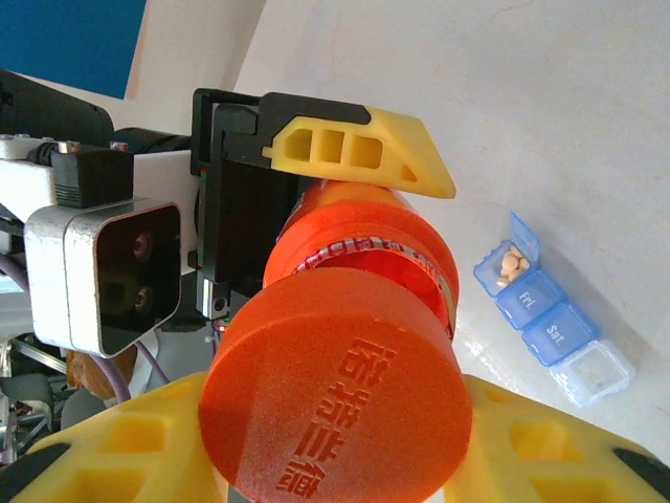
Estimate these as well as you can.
what is distance of the surface at (484,102) to the camera
Answer in cm. No need to be exact.
33 cm
Which of these two is further from the camera: the surface at (422,205), the surface at (222,393)?
The surface at (422,205)
How far into the scene is the surface at (64,326), counting from the camera, in cm? No need to be exact.
11 cm
In this image, is the surface at (396,420) over 10 cm away from the camera? Yes or no?
No
What distance is there between the surface at (85,344) and the surface at (222,393), in cm? No need to be exact.
7 cm
